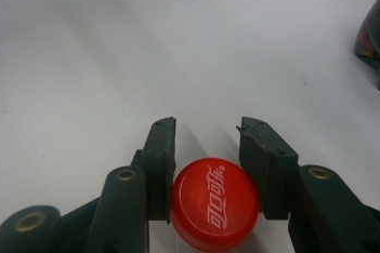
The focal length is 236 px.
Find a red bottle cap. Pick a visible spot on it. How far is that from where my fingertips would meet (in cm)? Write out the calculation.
Where the fingertips would meet: pixel (205, 136), depth: about 11.2 cm
Red bottle cap: pixel (215, 203), depth: about 6.6 cm
Forward = object depth - fingertip depth = 6.6 - 11.2 = -4.6 cm
Right of the fingertips: about -0.1 cm
Down from the fingertips: about 1.6 cm
Straight-line distance = sqrt(forward^2 + right^2 + down^2) = sqrt((-4.6)^2 + (-0.1)^2 + 1.6^2) = 4.9 cm
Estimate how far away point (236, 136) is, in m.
0.112
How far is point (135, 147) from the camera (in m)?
0.115
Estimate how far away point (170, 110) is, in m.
0.122
